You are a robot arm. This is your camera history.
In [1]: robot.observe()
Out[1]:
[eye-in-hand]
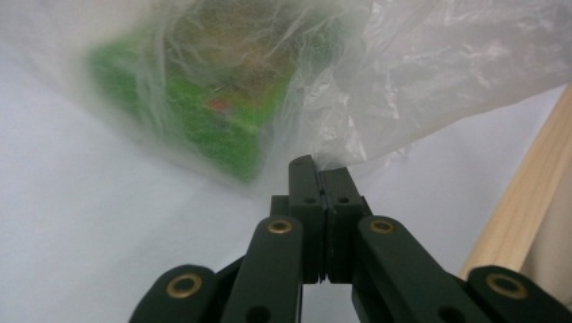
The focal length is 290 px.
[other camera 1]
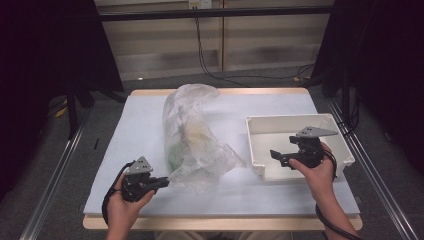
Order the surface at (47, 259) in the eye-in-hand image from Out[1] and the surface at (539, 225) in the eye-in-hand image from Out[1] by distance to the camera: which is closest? The surface at (47, 259) in the eye-in-hand image from Out[1]
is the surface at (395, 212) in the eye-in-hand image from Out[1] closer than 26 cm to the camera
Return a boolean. True
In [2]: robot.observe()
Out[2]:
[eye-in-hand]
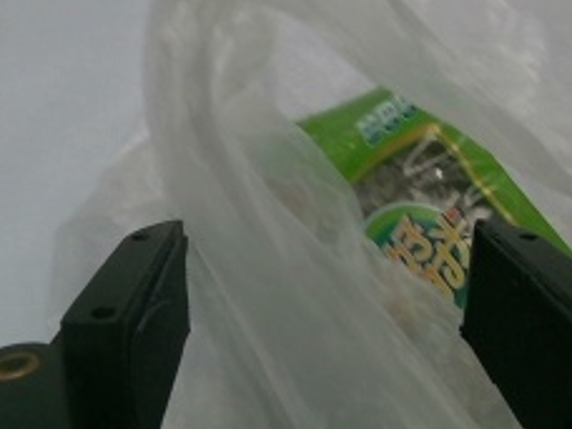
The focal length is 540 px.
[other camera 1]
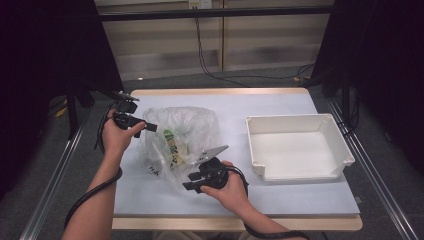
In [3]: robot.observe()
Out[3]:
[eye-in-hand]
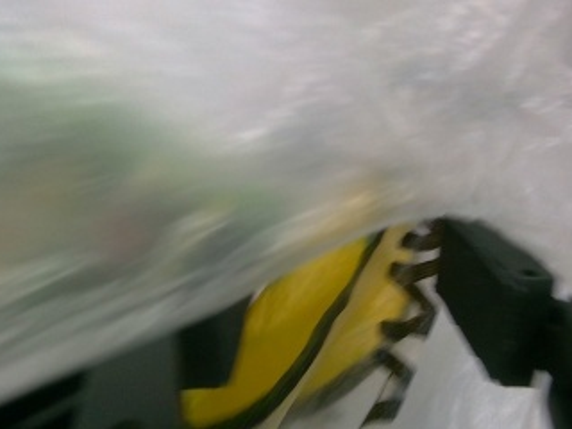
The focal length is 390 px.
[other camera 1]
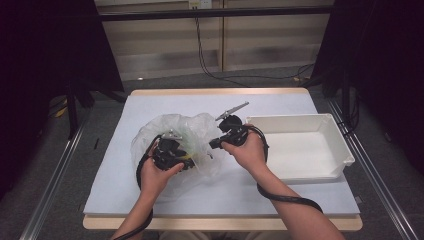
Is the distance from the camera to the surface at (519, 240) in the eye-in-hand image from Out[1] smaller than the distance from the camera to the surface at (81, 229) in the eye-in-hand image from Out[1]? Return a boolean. False
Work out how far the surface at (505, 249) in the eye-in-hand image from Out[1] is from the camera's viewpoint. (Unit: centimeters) 17.1 cm
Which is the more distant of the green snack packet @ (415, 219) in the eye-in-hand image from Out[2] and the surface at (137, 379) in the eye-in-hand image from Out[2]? The green snack packet @ (415, 219) in the eye-in-hand image from Out[2]
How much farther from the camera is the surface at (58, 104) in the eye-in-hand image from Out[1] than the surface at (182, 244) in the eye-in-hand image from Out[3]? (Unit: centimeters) 5.8 cm
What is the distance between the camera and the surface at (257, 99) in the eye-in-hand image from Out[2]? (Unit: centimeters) 21.5 cm
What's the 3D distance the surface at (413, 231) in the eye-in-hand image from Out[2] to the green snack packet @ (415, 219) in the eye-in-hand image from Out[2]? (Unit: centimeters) 0.5 cm
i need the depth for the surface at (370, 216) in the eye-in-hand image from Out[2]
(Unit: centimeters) 19.7 cm
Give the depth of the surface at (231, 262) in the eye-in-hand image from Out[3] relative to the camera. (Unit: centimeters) 11.6 cm
